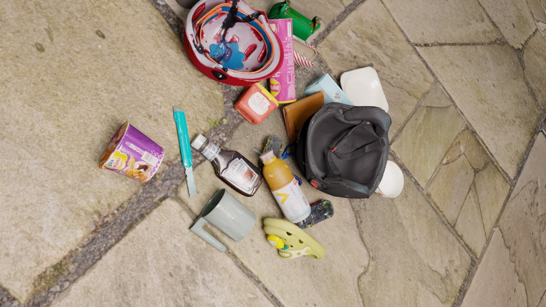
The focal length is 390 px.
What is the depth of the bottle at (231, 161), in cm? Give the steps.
Edges: (193, 139), (258, 188)
True size: about 19.8 cm
Size in pixels = sqrt((258 - 193)^2 + (188 - 139)^2) = 81 px
Depth = focal length * true size / size in pixels = 390 * 19.8 / 81 = 95.3 cm
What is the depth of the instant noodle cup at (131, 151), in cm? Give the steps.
Edges: (109, 141), (155, 173)
True size: about 11.7 cm
Size in pixels = sqrt((155 - 109)^2 + (173 - 141)^2) = 56 px
Depth = focal length * true size / size in pixels = 390 * 11.7 / 56 = 81.5 cm
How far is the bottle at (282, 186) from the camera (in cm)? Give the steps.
Edges: (266, 151), (302, 221)
True size: about 19.2 cm
Size in pixels = sqrt((302 - 266)^2 + (221 - 151)^2) = 79 px
Depth = focal length * true size / size in pixels = 390 * 19.2 / 79 = 94.8 cm
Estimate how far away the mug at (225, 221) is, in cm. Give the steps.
Edges: (239, 201), (206, 242)
True size: about 12.2 cm
Size in pixels = sqrt((239 - 206)^2 + (242 - 201)^2) = 53 px
Depth = focal length * true size / size in pixels = 390 * 12.2 / 53 = 89.8 cm
